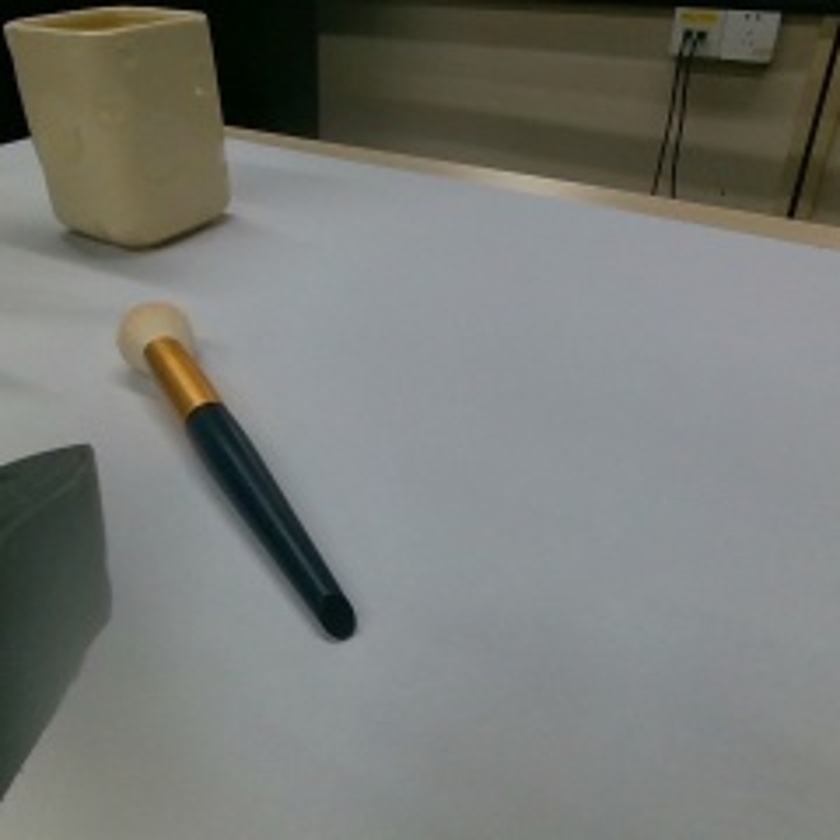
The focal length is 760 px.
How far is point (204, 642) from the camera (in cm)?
19.1
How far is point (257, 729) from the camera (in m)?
0.171
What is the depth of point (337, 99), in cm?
171.9
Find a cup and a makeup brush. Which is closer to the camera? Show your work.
Cup: at (113, 64), depth ≈ 35.6 cm
Makeup brush: at (155, 341), depth ≈ 28.2 cm
Depths: 28.2 < 35.6
Closer to the camera: makeup brush
